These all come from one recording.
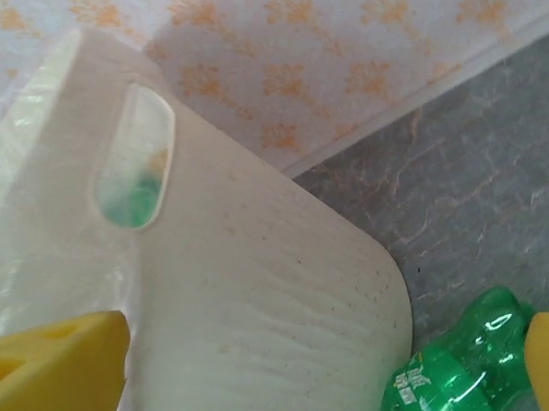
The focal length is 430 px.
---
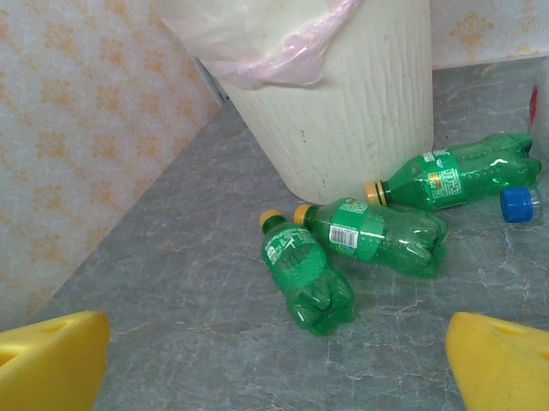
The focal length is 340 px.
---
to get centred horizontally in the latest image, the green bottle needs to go left.
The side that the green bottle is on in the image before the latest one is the right.
